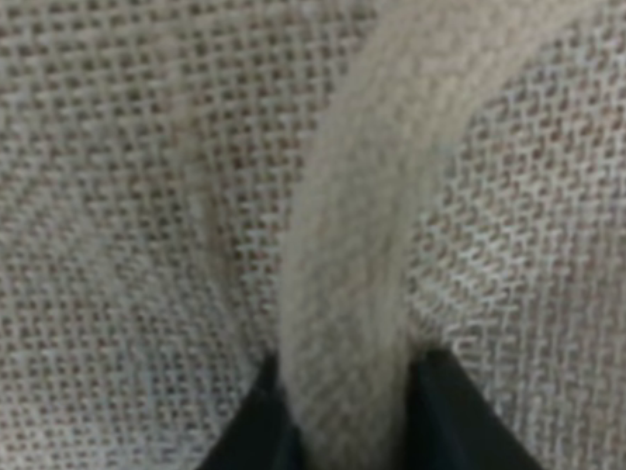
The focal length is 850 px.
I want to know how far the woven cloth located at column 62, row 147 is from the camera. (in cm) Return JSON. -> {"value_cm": 9.7}
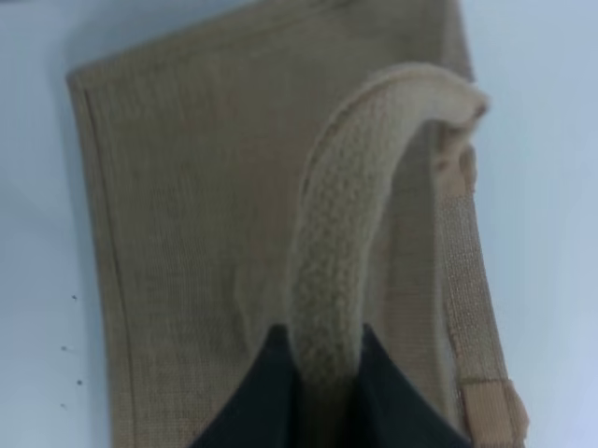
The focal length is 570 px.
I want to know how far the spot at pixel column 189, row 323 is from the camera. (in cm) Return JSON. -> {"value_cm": 41.1}
